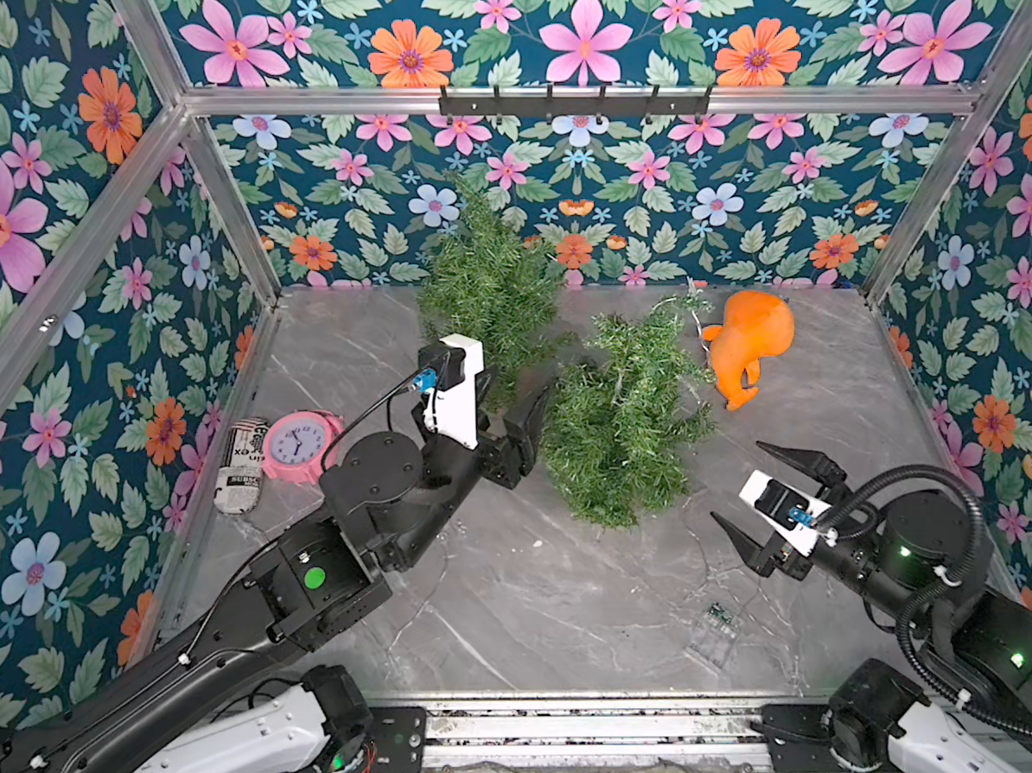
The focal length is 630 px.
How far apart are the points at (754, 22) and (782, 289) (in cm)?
53.2
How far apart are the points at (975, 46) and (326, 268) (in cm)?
112.2
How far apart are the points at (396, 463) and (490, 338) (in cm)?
39.5
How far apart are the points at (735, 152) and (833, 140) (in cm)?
15.6
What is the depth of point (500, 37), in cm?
89.2
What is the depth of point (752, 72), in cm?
93.5
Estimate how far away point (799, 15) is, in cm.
86.8
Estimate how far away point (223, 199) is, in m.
1.071
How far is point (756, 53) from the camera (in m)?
0.910
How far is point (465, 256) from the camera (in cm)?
83.4
